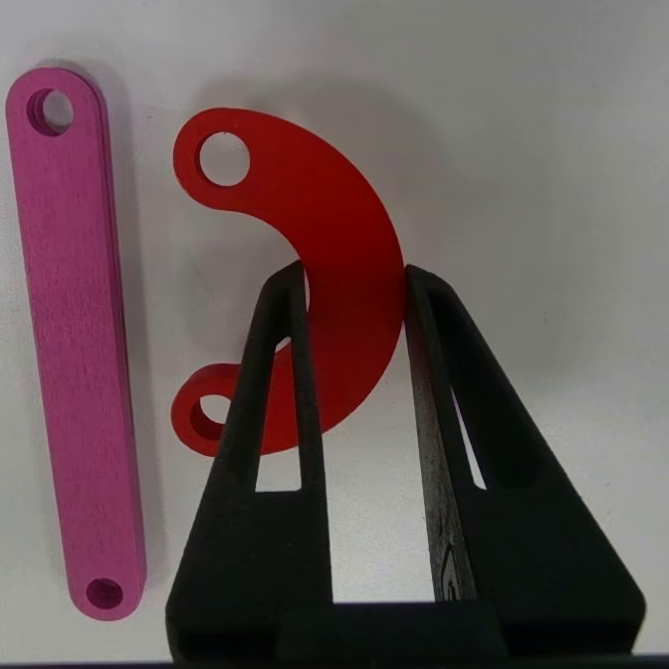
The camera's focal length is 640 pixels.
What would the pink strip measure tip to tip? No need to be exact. 13 cm
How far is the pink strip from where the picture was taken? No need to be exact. 14 cm
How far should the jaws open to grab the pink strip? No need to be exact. 2 cm
